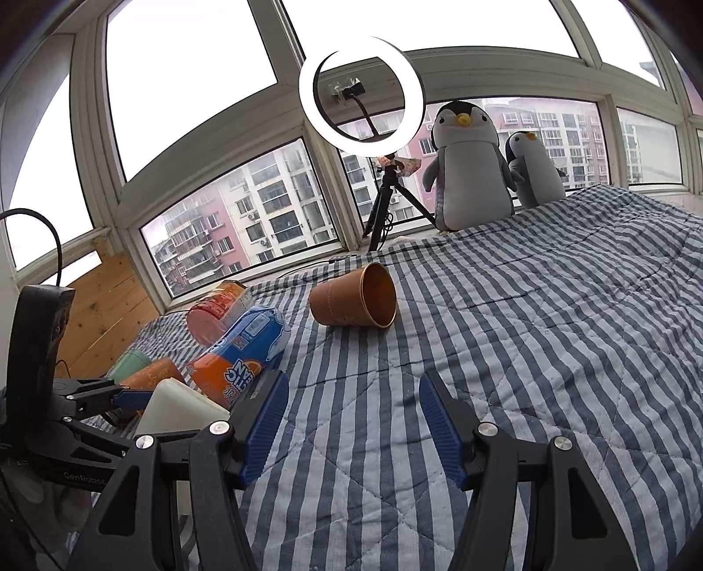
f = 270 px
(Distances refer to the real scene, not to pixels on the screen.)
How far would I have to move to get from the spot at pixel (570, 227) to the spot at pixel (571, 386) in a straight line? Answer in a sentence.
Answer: The actual distance between the spot at pixel (570, 227) and the spot at pixel (571, 386) is close to 368 mm.
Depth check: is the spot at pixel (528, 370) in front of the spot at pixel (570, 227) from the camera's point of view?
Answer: Yep
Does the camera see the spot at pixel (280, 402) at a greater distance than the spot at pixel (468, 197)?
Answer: Nope
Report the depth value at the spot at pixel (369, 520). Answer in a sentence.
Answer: Measured from the camera, the spot at pixel (369, 520) is 126 mm away.
